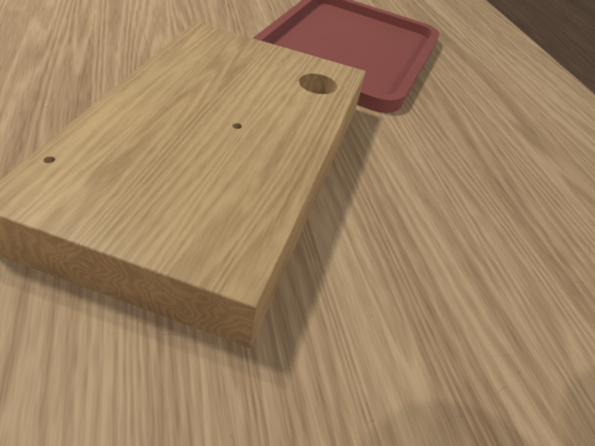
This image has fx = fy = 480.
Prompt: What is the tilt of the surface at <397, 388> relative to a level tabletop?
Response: 0 degrees.

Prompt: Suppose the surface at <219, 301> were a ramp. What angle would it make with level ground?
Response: 90 degrees.

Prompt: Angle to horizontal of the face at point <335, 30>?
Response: 0 degrees.

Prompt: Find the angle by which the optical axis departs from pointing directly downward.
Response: 45 degrees.

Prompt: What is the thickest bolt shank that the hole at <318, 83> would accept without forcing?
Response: 3cm.

